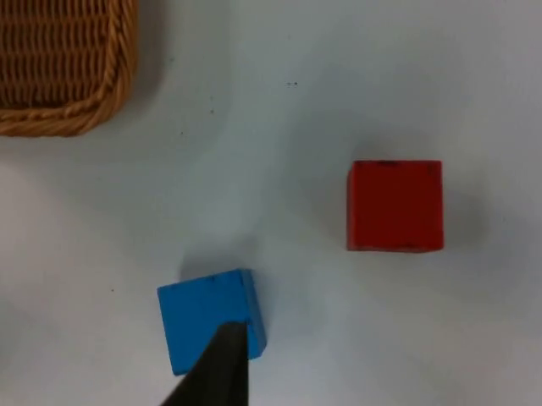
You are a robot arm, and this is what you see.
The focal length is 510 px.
If you measured straight from the basket near (59, 76) to the blue cube near (207, 320) with a ruler, what would you get? (Unit: cm) Just the number.
Answer:
19.5
I'm checking: the blue cube near (207, 320) further than 50 cm from the camera? Answer yes or no.
Answer:
No.
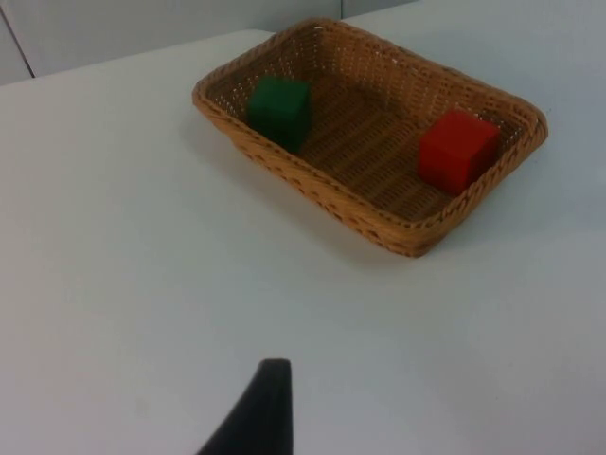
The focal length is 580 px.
If you measured straight from the basket near (312, 185) to the surface at (26, 357) with a ruler, what would you get? (Unit: cm) Just the number.
Answer:
25.9
I'm checking: the surface at (348, 387) further than 90 cm from the camera? Answer yes or no.
Answer:
No.
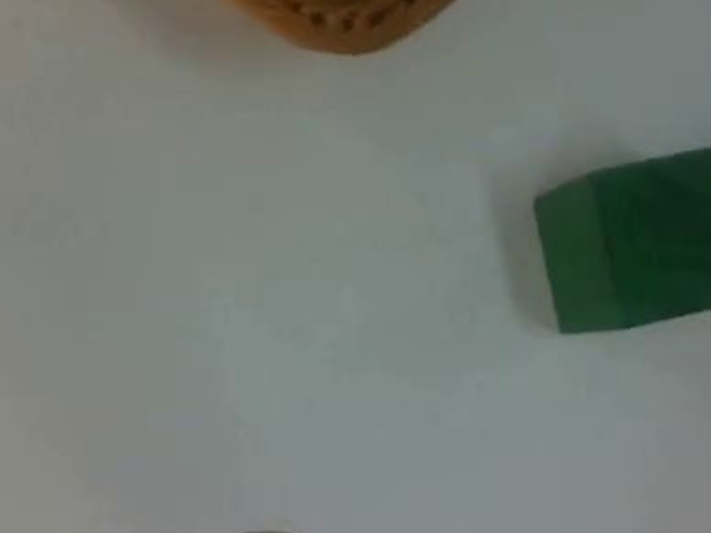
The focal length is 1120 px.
If you measured straight from the surface at (200, 389) to the green cube near (647, 237) with a ruler, what would you get? (Unit: cm) Just the number.
Answer:
14.6
I'm checking: the green cube near (647, 237) further than 14 cm from the camera? Answer yes or no.
Answer:
Yes.
